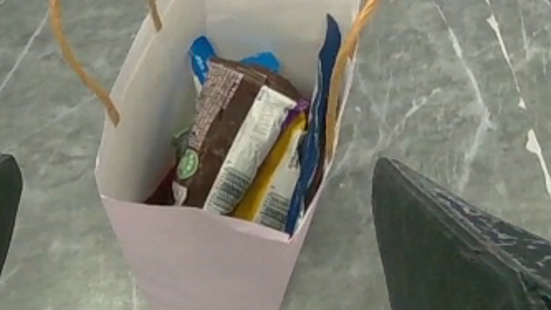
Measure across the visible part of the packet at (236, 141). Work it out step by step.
True size ≈ 4.3 cm
Endpoints: (192, 127), (268, 152)
Size in pixels = √((268 - 192)² + (152 - 127)²) = 80 px
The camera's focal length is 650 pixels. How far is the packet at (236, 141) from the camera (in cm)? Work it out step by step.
Distance from the camera = focal length × true size / size in pixels = 650 × 4.3 / 80 = 34.9 cm
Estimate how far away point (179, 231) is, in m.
0.285
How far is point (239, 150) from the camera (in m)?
0.343
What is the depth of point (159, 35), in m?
0.339
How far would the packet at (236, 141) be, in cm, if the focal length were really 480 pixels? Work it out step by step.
Distance from the camera = focal length × true size / size in pixels = 480 × 4.3 / 80 = 25.8 cm
